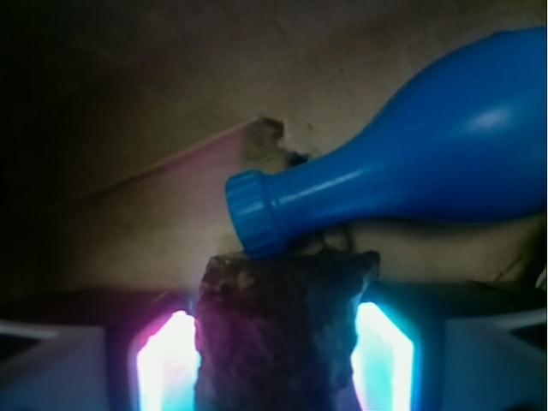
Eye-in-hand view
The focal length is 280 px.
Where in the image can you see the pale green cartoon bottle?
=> I don't see any pale green cartoon bottle in this image.
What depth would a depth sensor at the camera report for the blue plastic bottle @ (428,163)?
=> About 47 millimetres.
